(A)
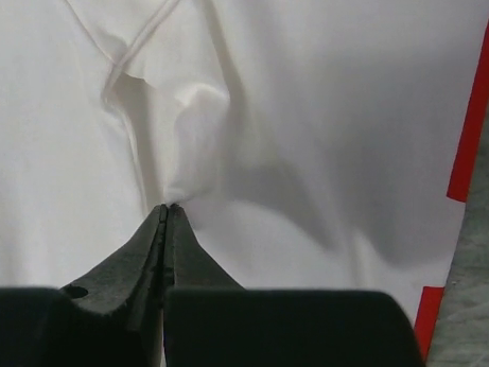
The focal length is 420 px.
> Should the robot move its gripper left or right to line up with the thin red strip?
right
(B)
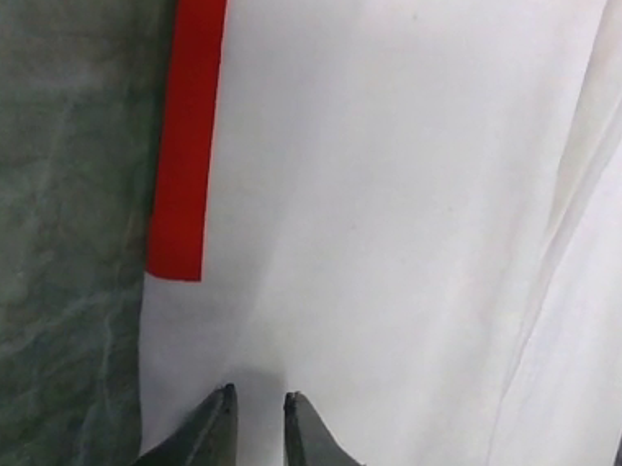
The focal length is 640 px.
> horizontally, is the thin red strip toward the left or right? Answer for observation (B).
left
